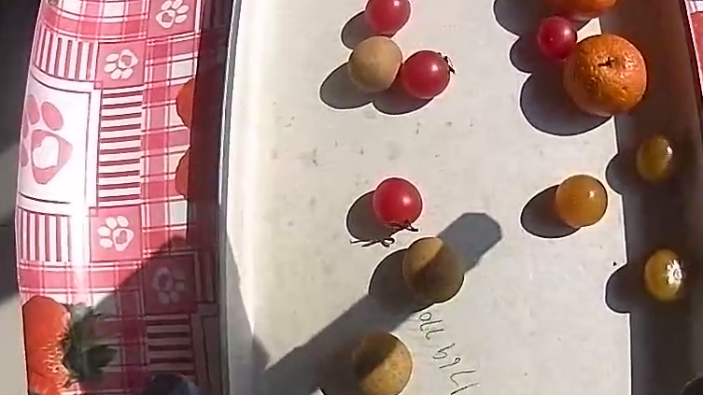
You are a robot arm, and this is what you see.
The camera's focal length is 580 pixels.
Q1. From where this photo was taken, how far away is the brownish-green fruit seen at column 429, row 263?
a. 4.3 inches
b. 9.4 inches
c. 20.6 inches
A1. b

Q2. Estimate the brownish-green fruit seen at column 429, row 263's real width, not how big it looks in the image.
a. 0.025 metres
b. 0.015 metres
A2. a

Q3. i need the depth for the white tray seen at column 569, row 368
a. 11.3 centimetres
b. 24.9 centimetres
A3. b

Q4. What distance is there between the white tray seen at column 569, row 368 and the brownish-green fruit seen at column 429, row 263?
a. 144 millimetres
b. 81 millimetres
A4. b

